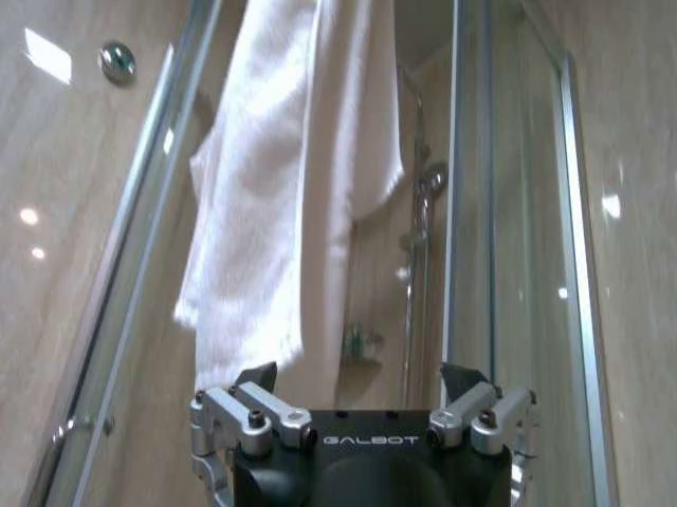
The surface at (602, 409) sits 64.4 cm from the camera.
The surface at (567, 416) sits 69.3 cm from the camera.
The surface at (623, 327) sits 71.0 cm from the camera.
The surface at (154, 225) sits 60.7 cm from the camera.
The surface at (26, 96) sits 89.7 cm from the camera.
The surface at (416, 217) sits 120.6 cm from the camera.
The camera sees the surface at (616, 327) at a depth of 71.8 cm.
